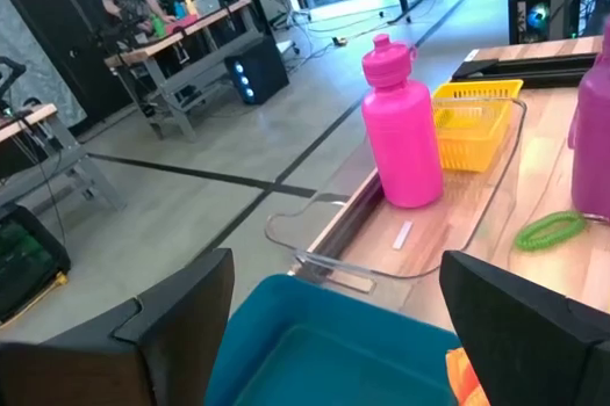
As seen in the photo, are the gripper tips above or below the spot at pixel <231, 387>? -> Above.
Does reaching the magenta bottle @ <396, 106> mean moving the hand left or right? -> Right.
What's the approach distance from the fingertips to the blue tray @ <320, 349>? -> 18.1cm.
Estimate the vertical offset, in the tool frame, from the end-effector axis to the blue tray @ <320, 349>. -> Down: 19.2cm.
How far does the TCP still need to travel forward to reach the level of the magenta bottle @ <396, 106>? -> 28.6cm.
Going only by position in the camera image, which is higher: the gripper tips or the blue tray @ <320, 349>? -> The gripper tips.
